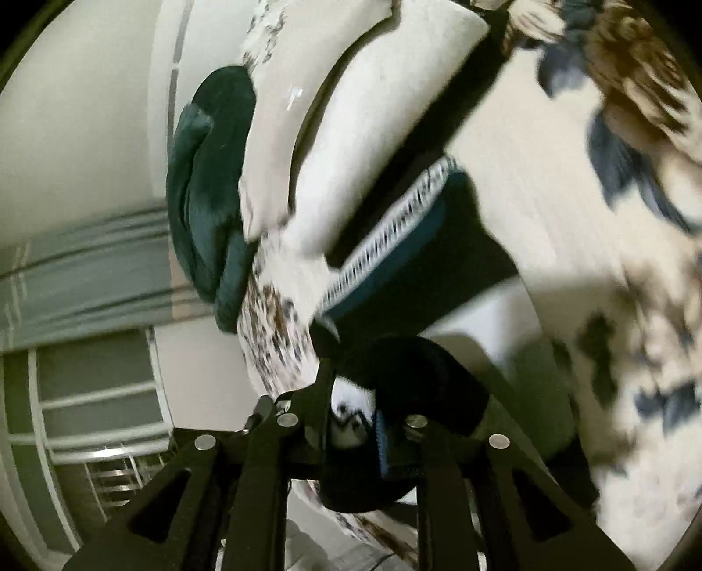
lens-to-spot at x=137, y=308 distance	1.27 meters
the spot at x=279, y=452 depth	0.07 meters
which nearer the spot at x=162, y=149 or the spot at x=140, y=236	the spot at x=162, y=149
